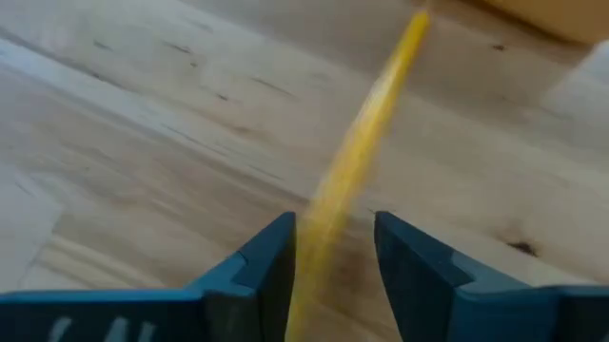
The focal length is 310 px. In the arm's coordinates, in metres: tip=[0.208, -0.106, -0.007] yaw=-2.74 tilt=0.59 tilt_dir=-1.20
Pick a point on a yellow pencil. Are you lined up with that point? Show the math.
Yellow pencil: pixel (322, 222)
Where the gripper would land: (337, 225)
Offset right in the image: about -0.006 m
Offset up in the image: about 0.001 m
Image right, in the arm's axes = (cos(yaw), sin(yaw)) = (cos(-2.74), sin(-2.74)) = (-0.920, -0.391)
Image up, in the arm's axes = (-sin(yaw), cos(yaw)) = (0.391, -0.920)
Move = offset right * image right + offset up * image up = -0.006 * (-0.920, -0.391) + 0.001 * (0.391, -0.920) = (0.006, 0.001) m
New position = tip + move = (0.208, -0.106) + (0.006, 0.001) = (0.214, -0.105) m
Length of the move = sqrt(0.006^2 + 0.001^2) = 0.006 m
Lined up (within 0.02 m)? 0.006 < 0.02, so yes
